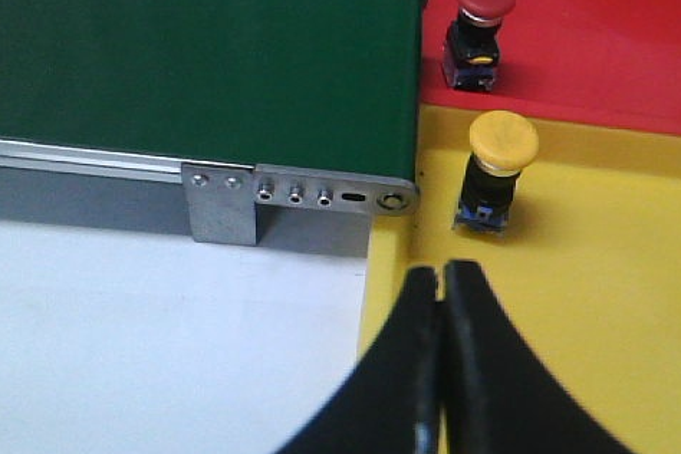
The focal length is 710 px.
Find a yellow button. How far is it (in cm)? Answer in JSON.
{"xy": [502, 137], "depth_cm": 36.4}
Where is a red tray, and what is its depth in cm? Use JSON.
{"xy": [652, 22], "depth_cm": 56.6}
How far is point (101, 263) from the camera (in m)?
0.367
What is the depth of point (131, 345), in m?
0.343
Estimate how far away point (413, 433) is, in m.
0.070
